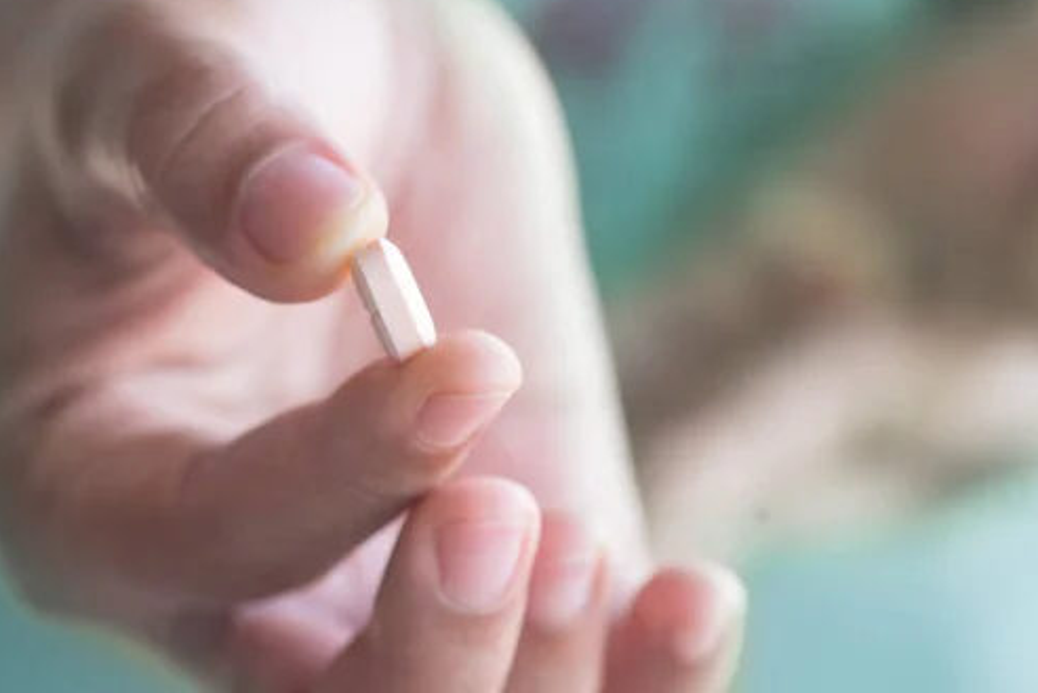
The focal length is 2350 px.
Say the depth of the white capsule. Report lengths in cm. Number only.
28.2
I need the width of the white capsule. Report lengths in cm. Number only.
0.7
